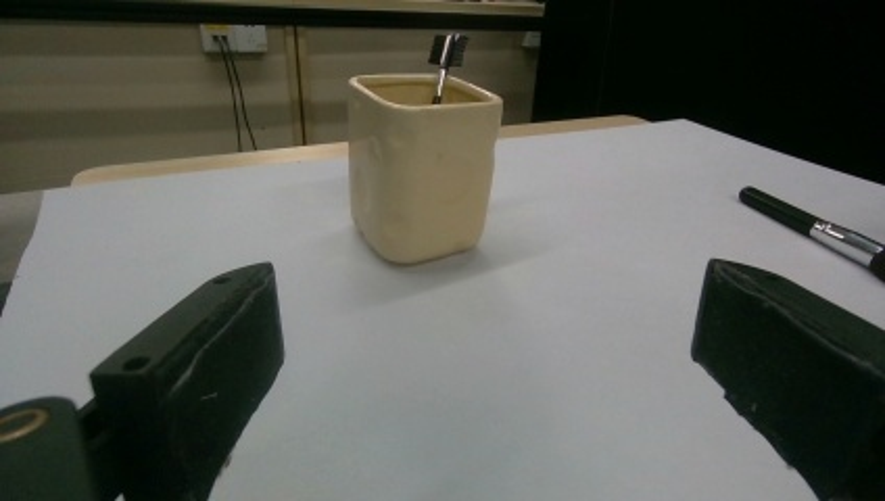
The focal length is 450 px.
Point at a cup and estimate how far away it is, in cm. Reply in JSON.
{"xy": [422, 165], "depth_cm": 26.7}
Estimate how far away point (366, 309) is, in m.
0.268
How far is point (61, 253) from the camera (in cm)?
29.3
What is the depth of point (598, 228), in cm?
37.9
